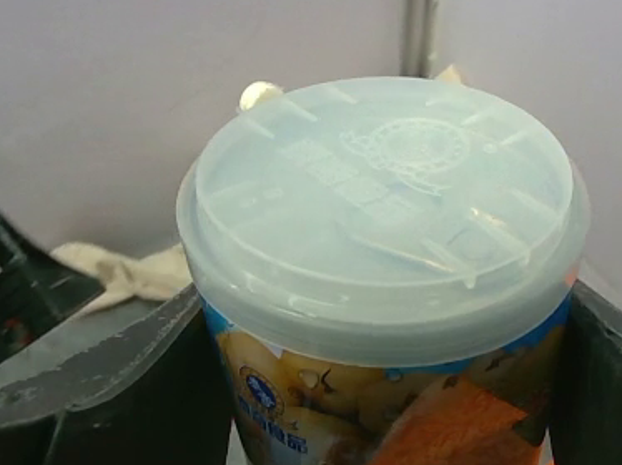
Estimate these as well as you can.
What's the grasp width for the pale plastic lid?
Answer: roughly 0.062 m
